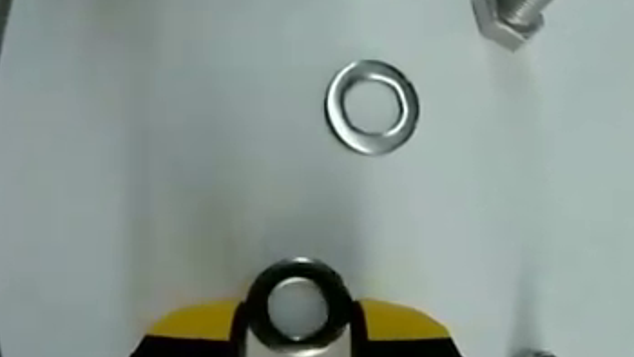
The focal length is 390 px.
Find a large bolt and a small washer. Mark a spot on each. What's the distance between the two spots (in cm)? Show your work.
Large bolt: pixel (509, 4), depth ≈ 12.8 cm
Small washer: pixel (365, 71), depth ≈ 14.2 cm
Offset in the image plane ≈ 6.6 cm
Depth offset = 14.2 − 12.8 = 1.4 cm
Straight-line distance = √(offset in the image plane² + depth offset²) = √(6.6² + 1.4²) = 6.7 cm
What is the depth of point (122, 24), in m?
0.15
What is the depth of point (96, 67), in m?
0.15
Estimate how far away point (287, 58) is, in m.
0.14
